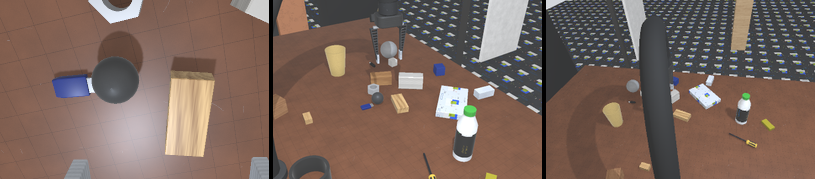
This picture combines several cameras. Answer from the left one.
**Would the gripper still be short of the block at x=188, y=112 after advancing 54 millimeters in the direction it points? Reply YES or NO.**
YES

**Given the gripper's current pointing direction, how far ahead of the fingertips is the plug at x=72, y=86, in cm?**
14.0 centimeters

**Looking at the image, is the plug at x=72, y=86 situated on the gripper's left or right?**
left

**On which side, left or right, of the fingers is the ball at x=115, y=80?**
left

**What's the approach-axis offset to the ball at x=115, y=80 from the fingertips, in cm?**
10.9 centimeters

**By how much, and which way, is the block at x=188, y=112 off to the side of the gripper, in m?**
right 0.019 meters

